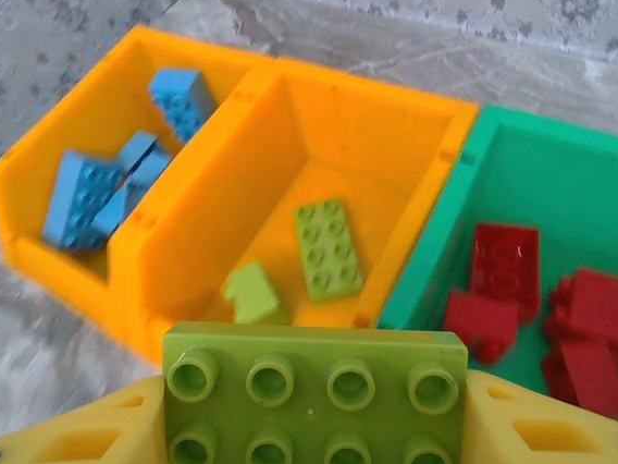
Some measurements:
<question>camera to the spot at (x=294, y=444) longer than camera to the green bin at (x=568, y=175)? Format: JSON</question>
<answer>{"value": false}</answer>
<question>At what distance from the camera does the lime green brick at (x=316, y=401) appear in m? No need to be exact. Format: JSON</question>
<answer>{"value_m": 0.08}</answer>
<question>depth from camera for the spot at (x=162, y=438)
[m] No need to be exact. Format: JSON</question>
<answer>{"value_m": 0.08}</answer>
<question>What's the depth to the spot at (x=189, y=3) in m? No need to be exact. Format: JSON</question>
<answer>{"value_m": 0.45}</answer>
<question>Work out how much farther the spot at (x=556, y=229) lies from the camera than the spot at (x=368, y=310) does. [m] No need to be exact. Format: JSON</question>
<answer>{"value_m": 0.06}</answer>
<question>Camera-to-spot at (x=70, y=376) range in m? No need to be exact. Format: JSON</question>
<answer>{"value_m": 0.26}</answer>
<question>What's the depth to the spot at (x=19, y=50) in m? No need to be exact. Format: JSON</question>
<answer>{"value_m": 0.42}</answer>
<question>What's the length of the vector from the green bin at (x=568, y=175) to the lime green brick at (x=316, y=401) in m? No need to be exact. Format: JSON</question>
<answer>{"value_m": 0.17}</answer>
